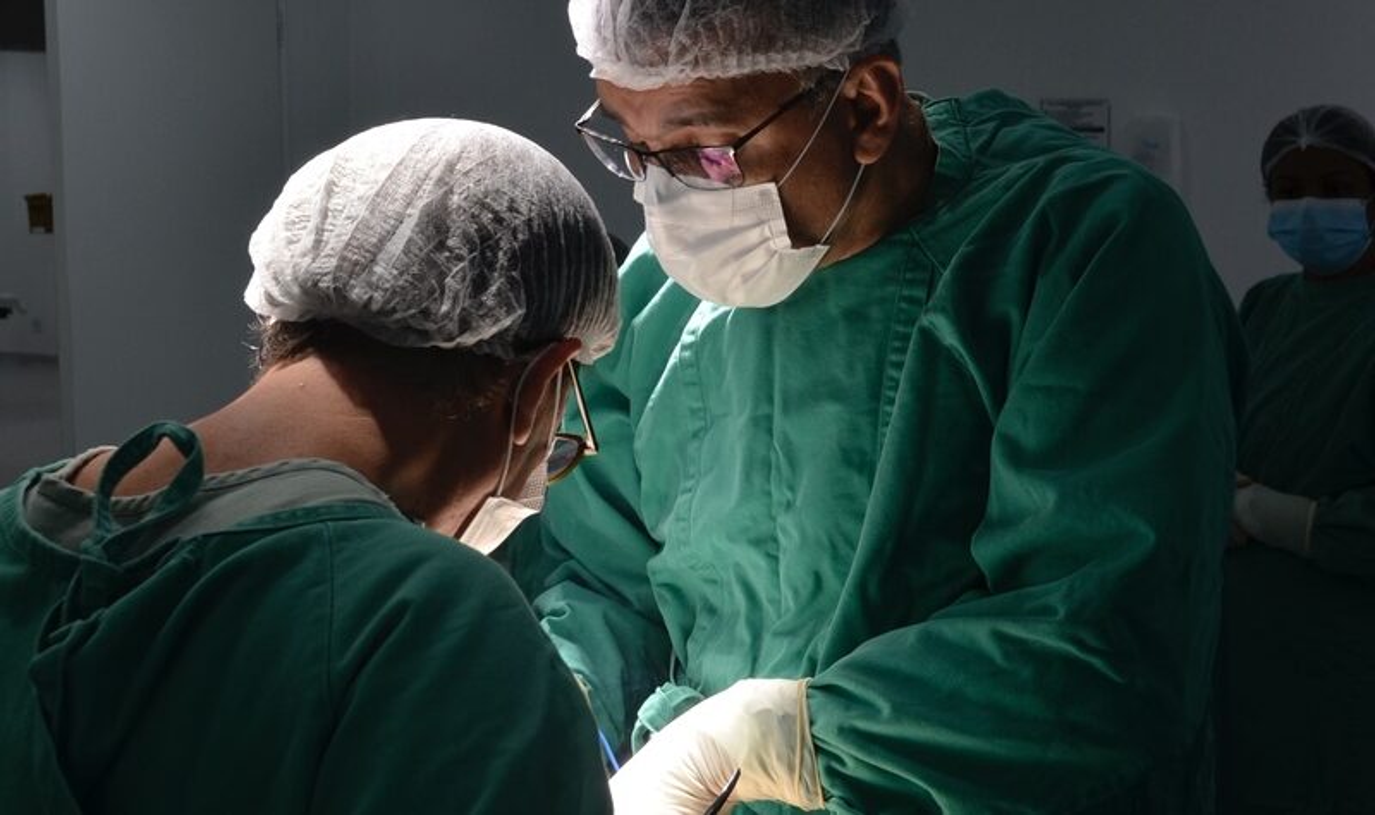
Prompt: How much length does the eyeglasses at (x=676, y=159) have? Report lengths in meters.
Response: approx. 0.17 meters

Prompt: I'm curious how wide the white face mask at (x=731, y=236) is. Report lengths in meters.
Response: approx. 0.19 meters

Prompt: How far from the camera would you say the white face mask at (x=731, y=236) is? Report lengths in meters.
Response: approx. 1.66 meters

